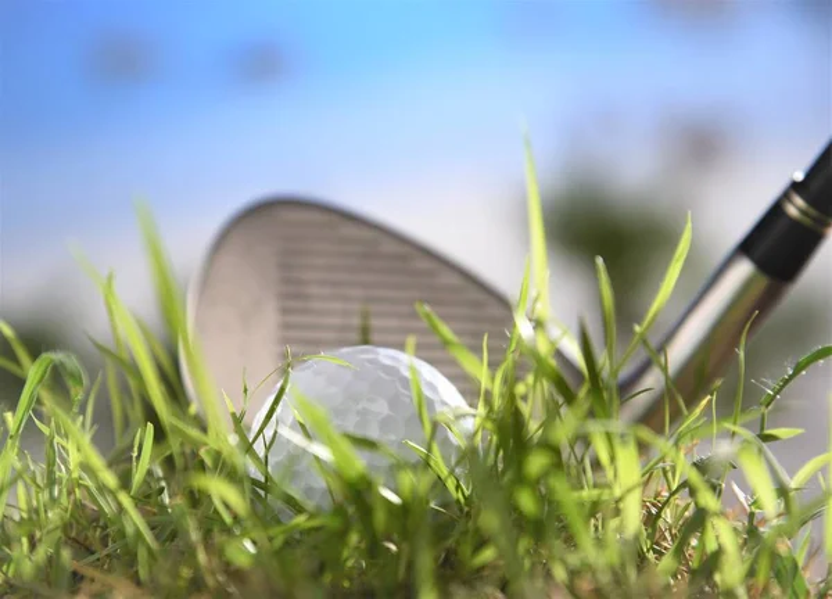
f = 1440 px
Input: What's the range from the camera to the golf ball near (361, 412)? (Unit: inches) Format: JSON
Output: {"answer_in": 11}
